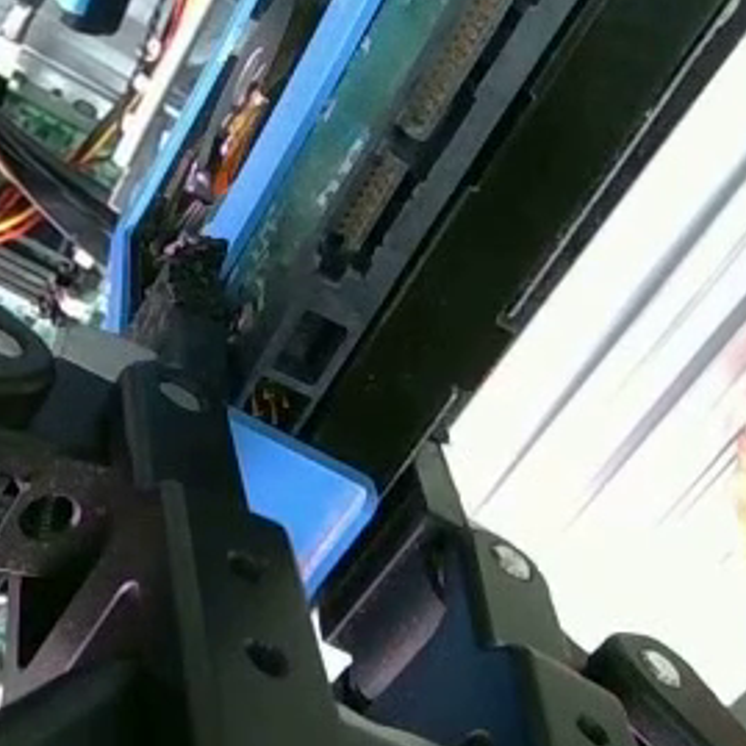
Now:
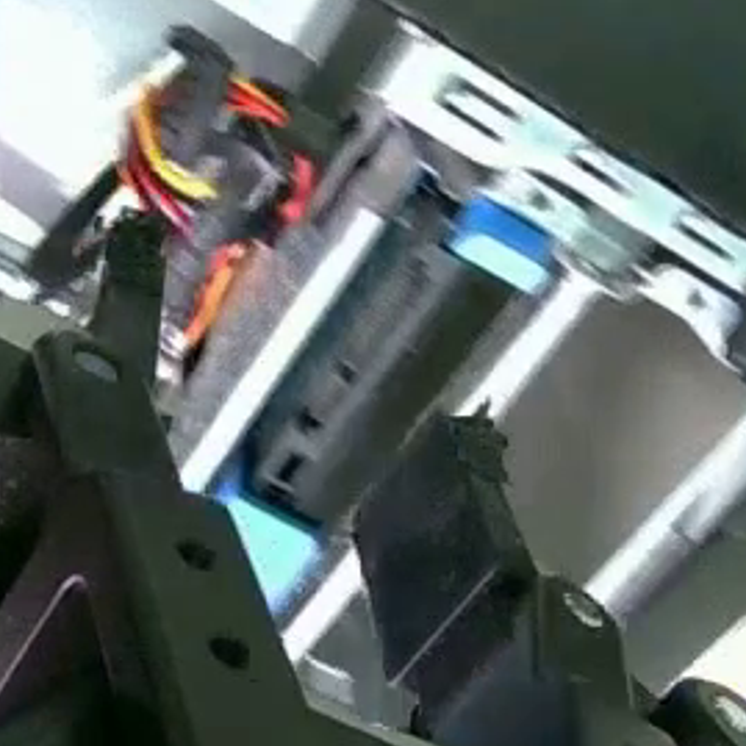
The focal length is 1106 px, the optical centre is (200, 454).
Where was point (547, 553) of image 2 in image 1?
hidden
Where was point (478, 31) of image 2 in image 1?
out of view
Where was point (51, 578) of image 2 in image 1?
on the gripper
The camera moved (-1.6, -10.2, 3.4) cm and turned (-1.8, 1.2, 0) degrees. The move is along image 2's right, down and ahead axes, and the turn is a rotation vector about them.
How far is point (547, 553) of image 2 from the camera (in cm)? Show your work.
Match in image 1: hidden, so can't triangulate
Depth by eye ≈ 27.9 cm
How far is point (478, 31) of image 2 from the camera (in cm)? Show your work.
Match in image 1: out of view, so can't triangulate
Depth by eye ≈ 16.0 cm
